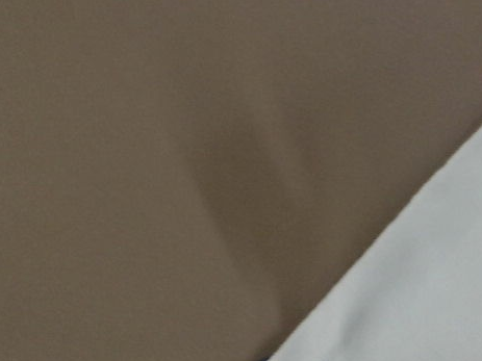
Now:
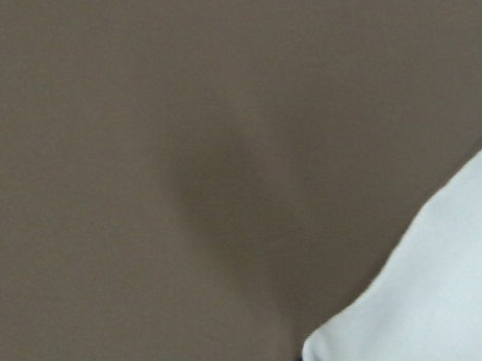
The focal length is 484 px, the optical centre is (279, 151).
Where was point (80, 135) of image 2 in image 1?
[105, 129]
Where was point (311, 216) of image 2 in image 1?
[318, 199]
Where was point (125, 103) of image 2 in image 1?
[145, 99]
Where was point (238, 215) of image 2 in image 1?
[250, 199]
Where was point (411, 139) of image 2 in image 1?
[408, 125]
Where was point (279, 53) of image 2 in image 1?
[282, 50]
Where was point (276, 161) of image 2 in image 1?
[283, 148]
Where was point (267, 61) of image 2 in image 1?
[271, 58]
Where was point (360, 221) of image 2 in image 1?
[364, 202]
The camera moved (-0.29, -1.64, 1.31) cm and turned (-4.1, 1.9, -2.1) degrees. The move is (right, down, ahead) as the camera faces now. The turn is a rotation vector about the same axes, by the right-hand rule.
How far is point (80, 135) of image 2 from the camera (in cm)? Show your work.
In image 1: (105, 129)
Lens distortion: small
With the camera's turn undone = (105, 129) rotated by (4.1, -1.9, 2.1) degrees = (87, 87)
Parallax in y = 87 - 135 = -48 px
Pixels from centre = 87 - 151 = -64 px
Depth = (focal length · move down - pixels from centre · move ahead) / parallax = (484 · (-1.64) - (-64) · 1.31) / (-48) = (-793.76 - (-83.84)) / (-48) = -709.92 / (-48) = 14.8 cm
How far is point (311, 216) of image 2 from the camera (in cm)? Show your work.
In image 1: (318, 199)
Lens distortion: small
With the camera's turn undone = (318, 199) rotated by (4.1, -1.9, 2.1) degrees = (301, 165)
Parallax in y = 165 - 216 = -51 px
Pixels from centre = 165 - 151 = 14 px
Depth = (focal length · move down - pixels from centre · move ahead) / parallax = (484 · (-1.64) - 14 · 1.31) / (-51) = (-793.76 - 18.34) / (-51) = -812.1 / (-51) = 15.9 cm
